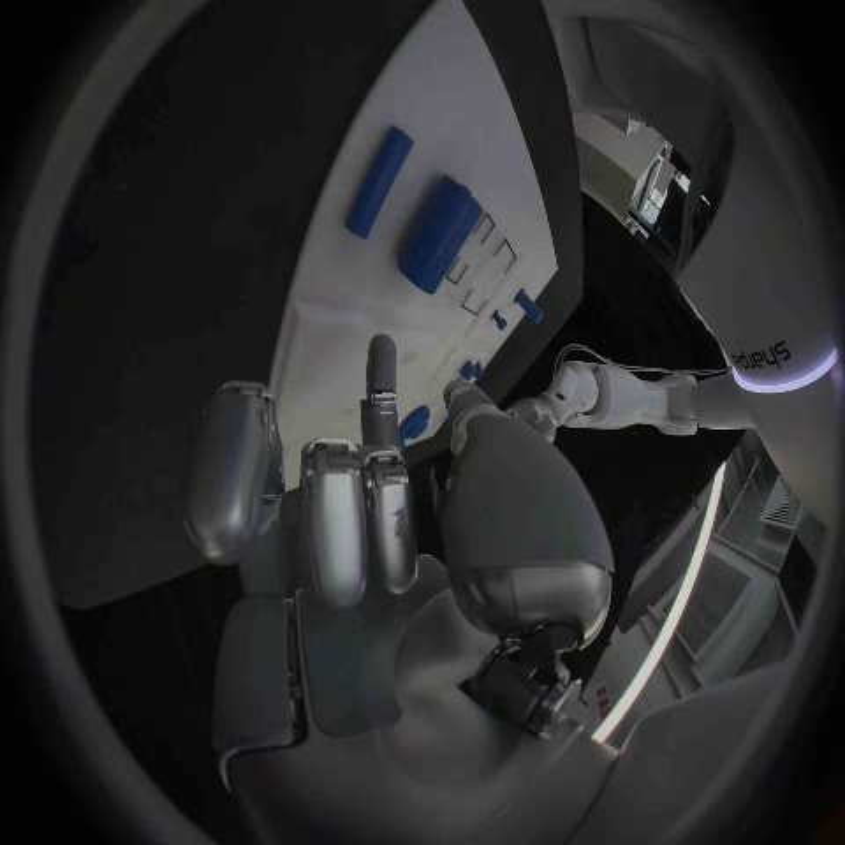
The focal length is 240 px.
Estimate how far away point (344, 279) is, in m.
0.143
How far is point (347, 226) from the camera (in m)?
0.110
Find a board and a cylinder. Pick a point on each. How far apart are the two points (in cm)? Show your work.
Board: pixel (337, 300), depth ~ 15.2 cm
Cylinder: pixel (440, 235), depth ~ 13.2 cm
Offset in the image plane ~ 7.5 cm
Depth offset = 15.2 - 13.2 = 2.0 cm
Total distance = sqrt(offset in the image plane**2 + depth offset**2) = sqrt(7.5**2 + 2.0**2) = 7.8 cm
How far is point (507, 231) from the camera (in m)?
0.202
